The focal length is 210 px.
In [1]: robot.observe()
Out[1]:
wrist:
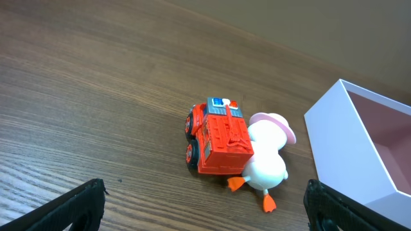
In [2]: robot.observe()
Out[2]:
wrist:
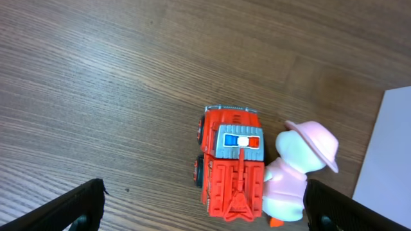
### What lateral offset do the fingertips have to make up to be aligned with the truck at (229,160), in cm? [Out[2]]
2.0 cm to the right

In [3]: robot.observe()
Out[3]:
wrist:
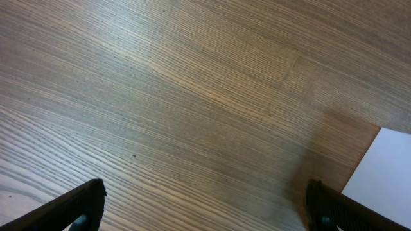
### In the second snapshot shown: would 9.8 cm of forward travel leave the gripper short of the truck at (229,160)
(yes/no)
No

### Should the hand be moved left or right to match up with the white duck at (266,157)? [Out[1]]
Right

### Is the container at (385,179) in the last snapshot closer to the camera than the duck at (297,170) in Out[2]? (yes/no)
No

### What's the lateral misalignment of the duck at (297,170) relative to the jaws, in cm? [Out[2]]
9.1 cm to the right

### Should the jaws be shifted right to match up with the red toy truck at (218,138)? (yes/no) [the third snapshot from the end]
Yes

